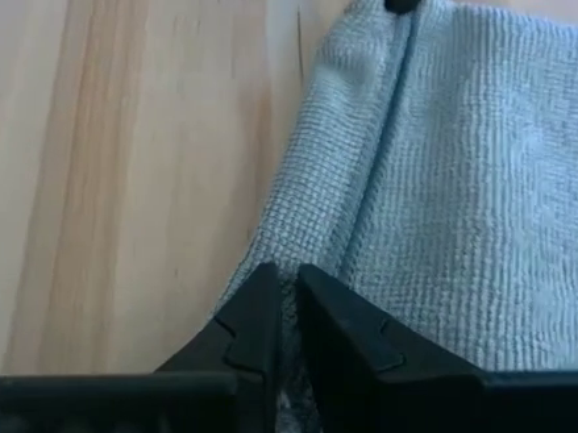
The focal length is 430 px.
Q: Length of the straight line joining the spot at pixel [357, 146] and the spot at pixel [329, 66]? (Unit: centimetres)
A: The distance is about 3.2 cm.
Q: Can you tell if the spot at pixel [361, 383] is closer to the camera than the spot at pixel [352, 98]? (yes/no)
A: yes
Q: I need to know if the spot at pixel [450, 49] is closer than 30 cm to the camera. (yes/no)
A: yes
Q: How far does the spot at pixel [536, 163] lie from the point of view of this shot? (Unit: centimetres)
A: Depth: 12.8 cm.
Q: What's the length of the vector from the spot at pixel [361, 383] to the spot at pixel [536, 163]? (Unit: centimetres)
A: 9.5 cm or so.
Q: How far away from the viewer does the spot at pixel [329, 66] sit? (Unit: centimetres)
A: The camera is 13.9 cm from the spot at pixel [329, 66].
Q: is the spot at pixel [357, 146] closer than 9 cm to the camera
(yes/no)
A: no
